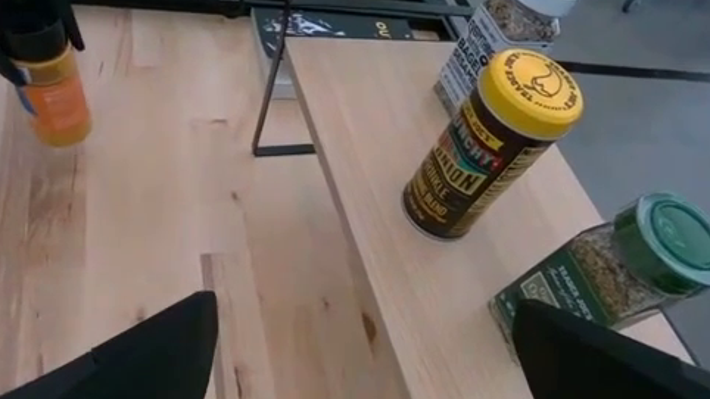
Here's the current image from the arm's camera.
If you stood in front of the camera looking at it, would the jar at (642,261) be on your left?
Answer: Yes
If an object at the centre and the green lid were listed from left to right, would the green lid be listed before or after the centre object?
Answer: After
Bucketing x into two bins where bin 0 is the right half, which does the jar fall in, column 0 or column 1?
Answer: Column 0
